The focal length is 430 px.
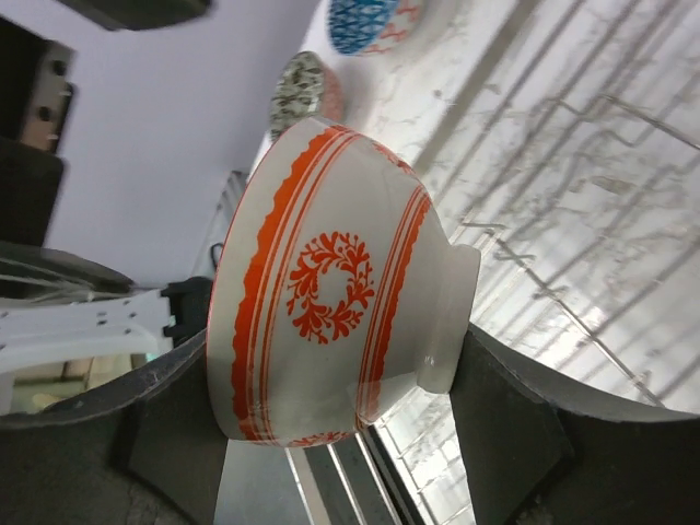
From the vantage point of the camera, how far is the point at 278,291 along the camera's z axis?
10.0 cm

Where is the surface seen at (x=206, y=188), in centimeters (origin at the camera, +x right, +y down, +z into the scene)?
(-25.5, -13.5, 76.8)

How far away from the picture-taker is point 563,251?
0.956 feet

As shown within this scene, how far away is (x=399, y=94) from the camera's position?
0.43m

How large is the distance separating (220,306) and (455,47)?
36.7cm

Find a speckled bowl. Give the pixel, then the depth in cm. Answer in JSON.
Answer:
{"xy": [301, 92], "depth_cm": 52.6}

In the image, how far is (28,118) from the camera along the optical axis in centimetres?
17.7

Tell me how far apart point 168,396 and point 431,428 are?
0.33 meters

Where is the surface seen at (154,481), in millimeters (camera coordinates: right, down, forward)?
(-36, 41, 79)

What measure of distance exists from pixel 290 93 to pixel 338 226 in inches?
18.67

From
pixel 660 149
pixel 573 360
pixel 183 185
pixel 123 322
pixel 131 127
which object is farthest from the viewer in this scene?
pixel 183 185

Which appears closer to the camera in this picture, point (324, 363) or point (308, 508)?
point (324, 363)

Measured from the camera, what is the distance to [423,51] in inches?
16.17

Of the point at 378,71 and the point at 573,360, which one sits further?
the point at 378,71

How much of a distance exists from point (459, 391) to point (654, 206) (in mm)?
207

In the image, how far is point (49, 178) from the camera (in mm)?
178

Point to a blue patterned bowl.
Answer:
[372,22]

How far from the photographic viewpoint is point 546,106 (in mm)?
309

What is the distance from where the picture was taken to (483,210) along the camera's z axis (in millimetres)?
344
